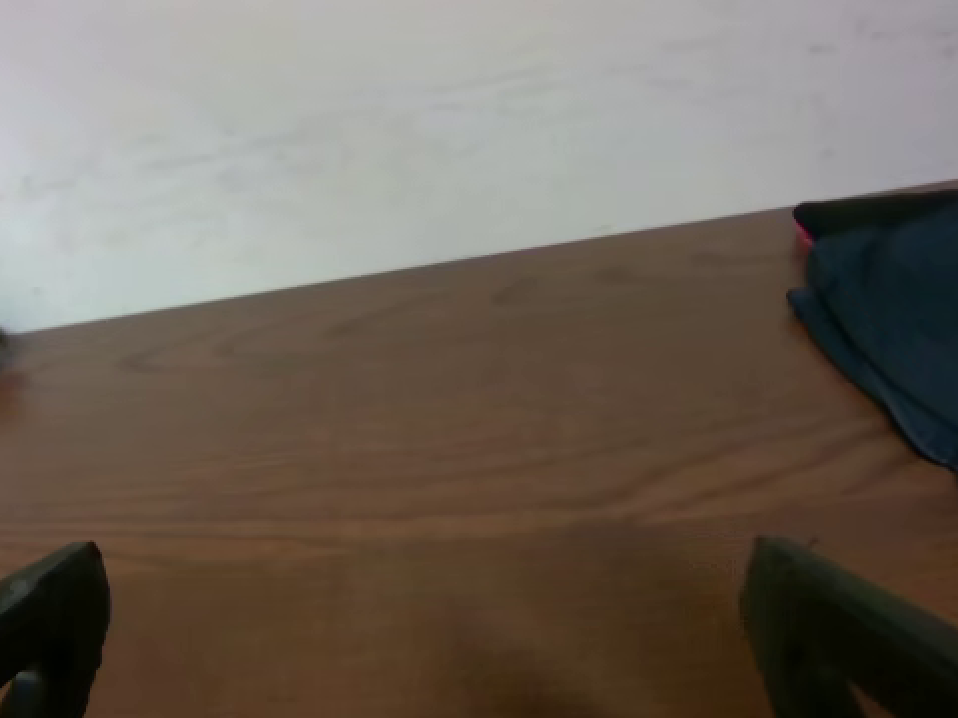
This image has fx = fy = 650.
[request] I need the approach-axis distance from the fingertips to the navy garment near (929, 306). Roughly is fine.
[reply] That'd be 11 inches.
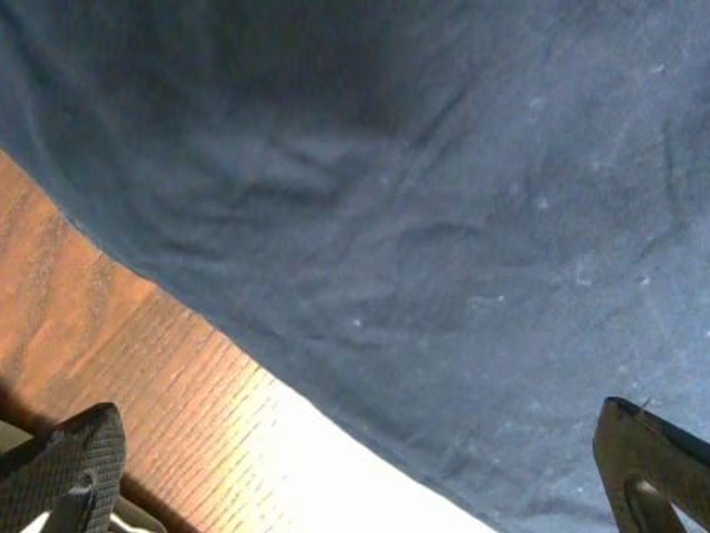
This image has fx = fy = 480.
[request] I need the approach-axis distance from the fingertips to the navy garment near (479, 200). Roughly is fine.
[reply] That'd be 4 inches.
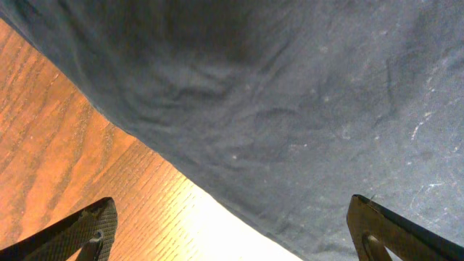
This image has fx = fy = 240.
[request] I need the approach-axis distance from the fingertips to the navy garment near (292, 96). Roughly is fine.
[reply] That'd be 4 inches.
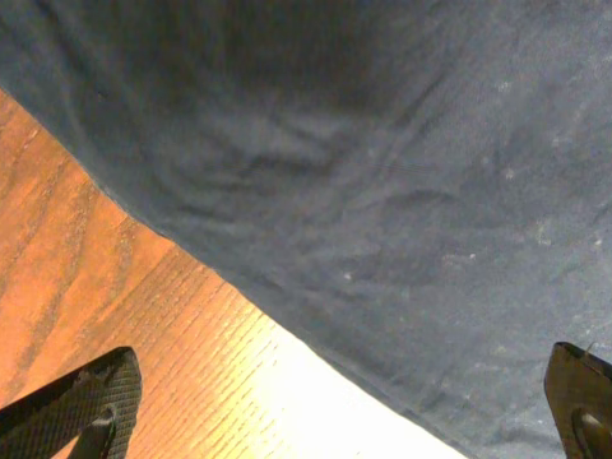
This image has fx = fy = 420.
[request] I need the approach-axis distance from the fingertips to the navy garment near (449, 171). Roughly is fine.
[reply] That'd be 4 inches.
